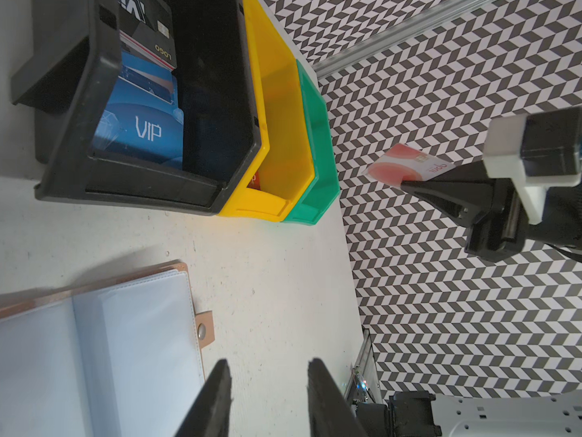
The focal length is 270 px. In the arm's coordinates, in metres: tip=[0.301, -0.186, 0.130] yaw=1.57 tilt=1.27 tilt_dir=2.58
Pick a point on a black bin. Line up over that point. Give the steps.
Black bin: pixel (64, 82)
Where the gripper would land: (81, 362)
Error right in the image ≈ -0.064 m
Error up in the image ≈ 0.106 m
Image right, in the arm's axes = (cos(yaw), sin(yaw)) = (cos(1.57), sin(1.57)) = (0.001, 1.000)
Image up, in the arm's axes = (-sin(yaw), cos(yaw)) = (-1.000, 0.001)
Move = error right · image right + error up · image up = -0.064 · (0.001, 1.000) + 0.106 · (-1.000, 0.001) = (-0.106, -0.064) m
Target = tip + move = (0.301, -0.186) + (-0.106, -0.064) = (0.195, -0.250) m
Length of the move = √((-0.106)² + (-0.064)²) = 0.124 m
Lined up already (within 0.02 m)? 0.124 ≥ 0.02, so no
